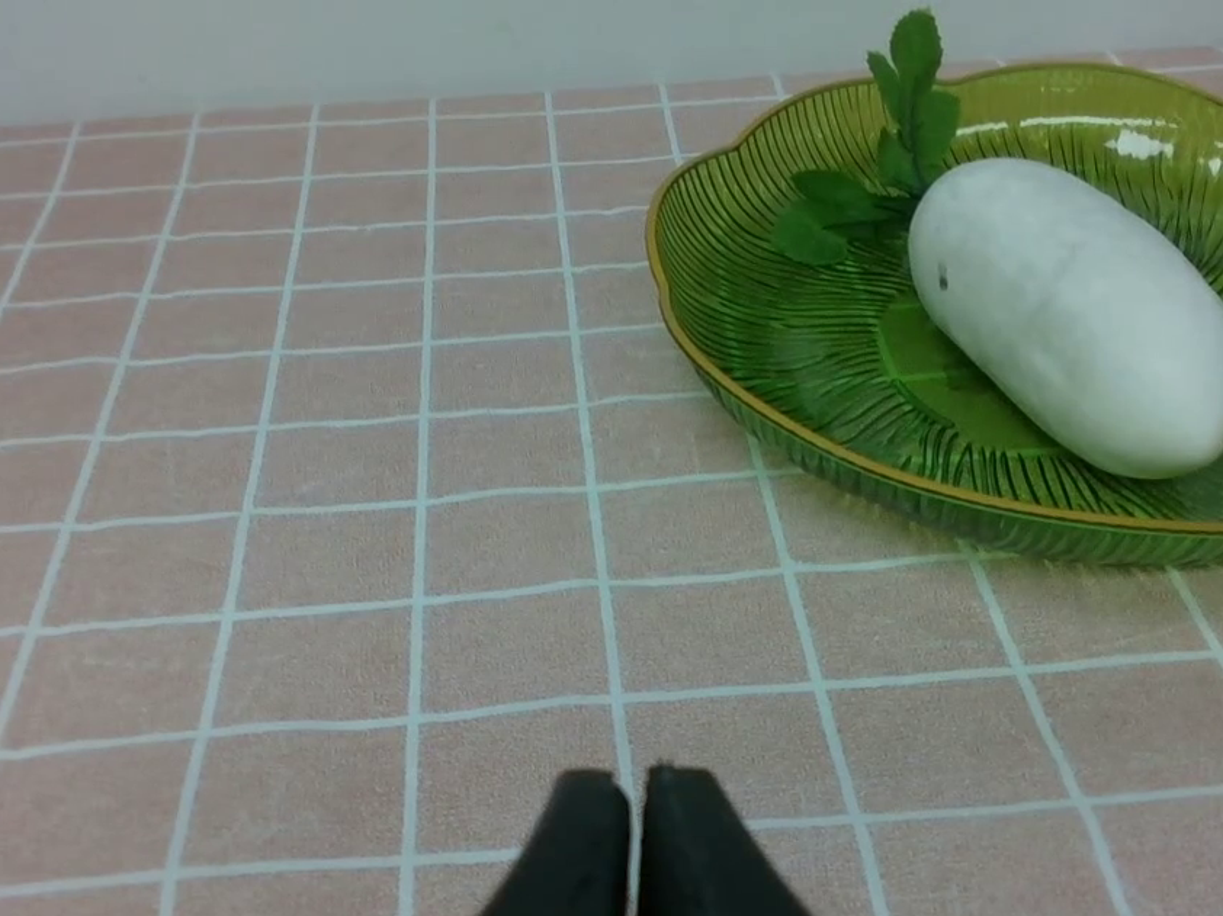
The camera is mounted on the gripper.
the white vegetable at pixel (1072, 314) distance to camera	34.4 cm
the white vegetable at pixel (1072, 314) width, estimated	5.9 cm
